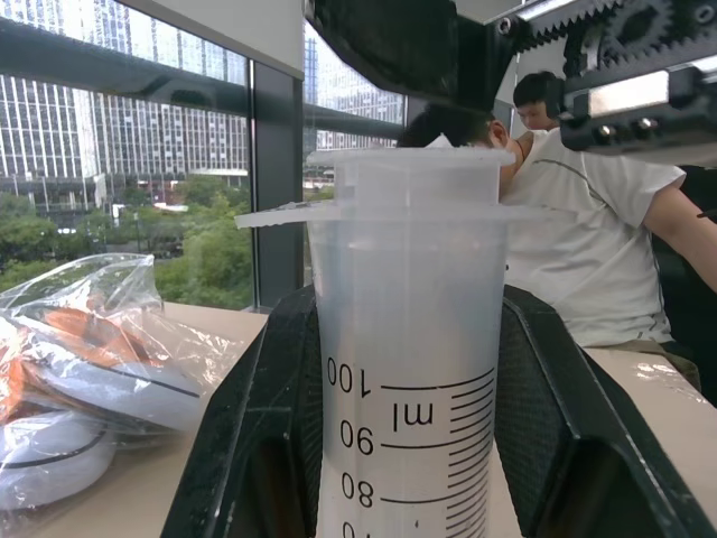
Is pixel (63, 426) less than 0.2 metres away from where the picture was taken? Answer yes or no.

No.

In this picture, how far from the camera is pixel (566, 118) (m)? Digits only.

0.120

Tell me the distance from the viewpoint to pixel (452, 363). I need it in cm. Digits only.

7.5

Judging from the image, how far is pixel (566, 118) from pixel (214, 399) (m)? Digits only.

0.112

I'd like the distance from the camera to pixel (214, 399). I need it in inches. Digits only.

2.6

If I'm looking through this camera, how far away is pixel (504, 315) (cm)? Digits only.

8.0

